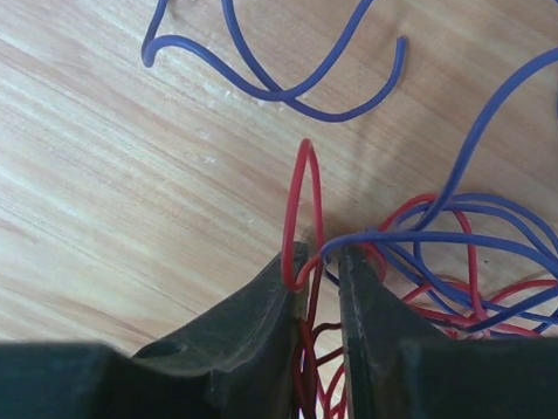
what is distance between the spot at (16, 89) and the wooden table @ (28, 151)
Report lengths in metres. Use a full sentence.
The straight-line distance between the spot at (16, 89) and the wooden table @ (28, 151) is 0.020 m.
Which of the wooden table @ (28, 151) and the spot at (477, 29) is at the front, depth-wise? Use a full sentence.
Of the wooden table @ (28, 151) and the spot at (477, 29), the lower depth value goes to the spot at (477, 29).
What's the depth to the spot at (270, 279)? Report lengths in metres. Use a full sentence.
The camera sees the spot at (270, 279) at a depth of 0.114 m.
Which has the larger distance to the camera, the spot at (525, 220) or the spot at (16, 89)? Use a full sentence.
Of the spot at (525, 220) and the spot at (16, 89), the more remote from the camera is the spot at (16, 89).
